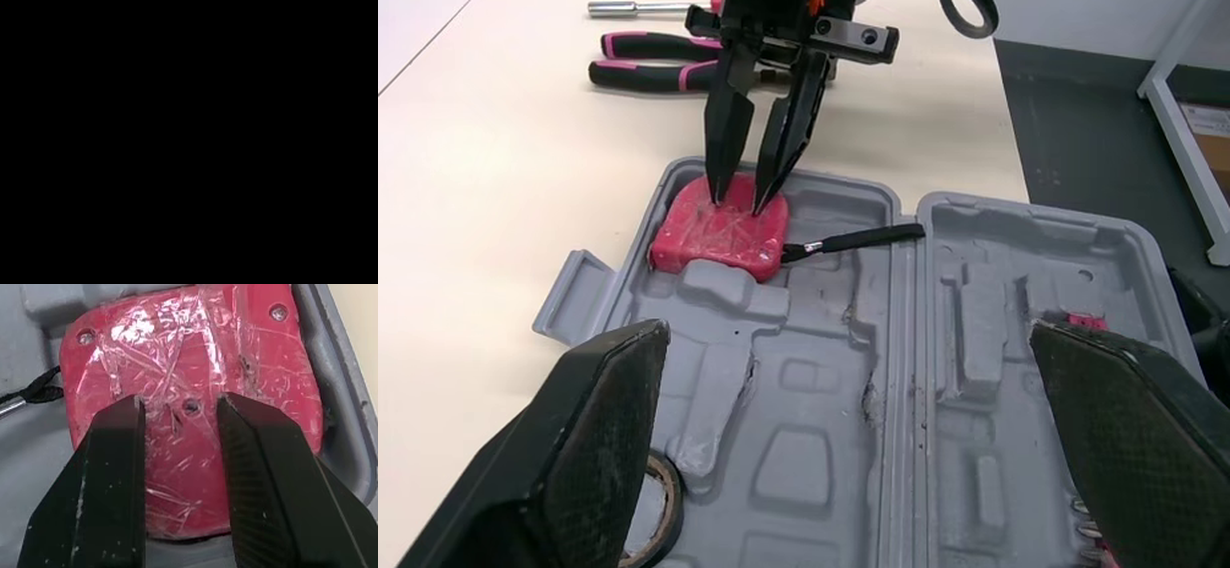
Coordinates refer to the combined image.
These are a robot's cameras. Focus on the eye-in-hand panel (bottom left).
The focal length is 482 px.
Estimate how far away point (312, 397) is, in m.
0.107
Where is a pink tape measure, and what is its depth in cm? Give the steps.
Pixel: (195, 370)
Endpoints: (172, 290), (217, 534)
Size in pixels = √((217 - 172)² + (534 - 290)²) = 248 px
Actual size ≈ 5.6 cm
Distance = focal length × actual size / size in pixels = 482 × 5.6 / 248 = 10.9 cm
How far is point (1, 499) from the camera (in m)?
0.117
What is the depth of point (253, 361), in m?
0.109
